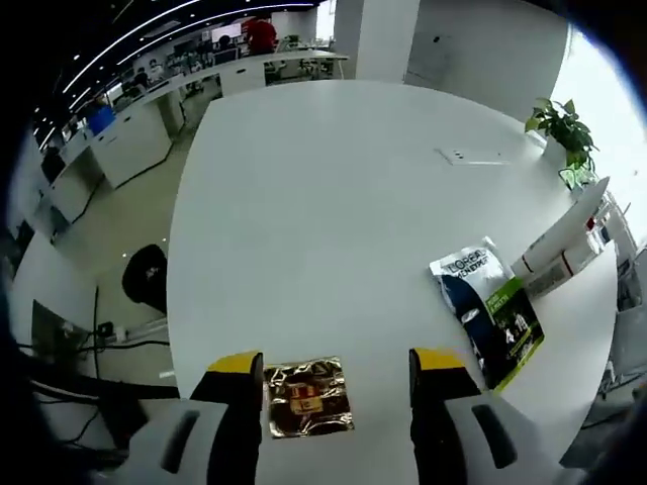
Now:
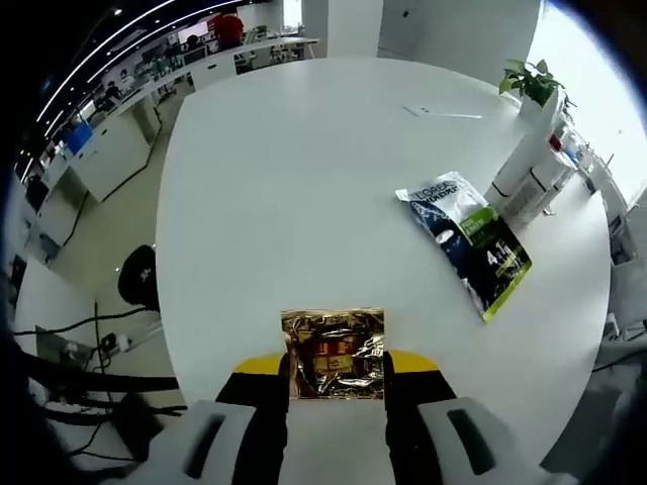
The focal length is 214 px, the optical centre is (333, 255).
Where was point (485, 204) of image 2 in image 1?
[511, 276]
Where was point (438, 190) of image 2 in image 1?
[470, 261]
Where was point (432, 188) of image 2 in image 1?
[464, 259]
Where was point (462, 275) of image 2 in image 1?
[479, 355]
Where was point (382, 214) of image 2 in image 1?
[414, 291]
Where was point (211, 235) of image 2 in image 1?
[226, 292]
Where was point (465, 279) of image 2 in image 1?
[482, 360]
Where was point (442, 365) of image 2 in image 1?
hidden
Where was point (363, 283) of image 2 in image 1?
[387, 368]
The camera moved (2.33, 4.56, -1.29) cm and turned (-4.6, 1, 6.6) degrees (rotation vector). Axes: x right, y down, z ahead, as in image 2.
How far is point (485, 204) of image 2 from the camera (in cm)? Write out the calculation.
Match in image 1: (511, 276)
Lens distortion: too large to triangulate
Depth ≈ 20.0 cm
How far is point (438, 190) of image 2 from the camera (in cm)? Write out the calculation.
Match in image 1: (470, 261)
Lens distortion: too large to triangulate
Depth ≈ 20.5 cm
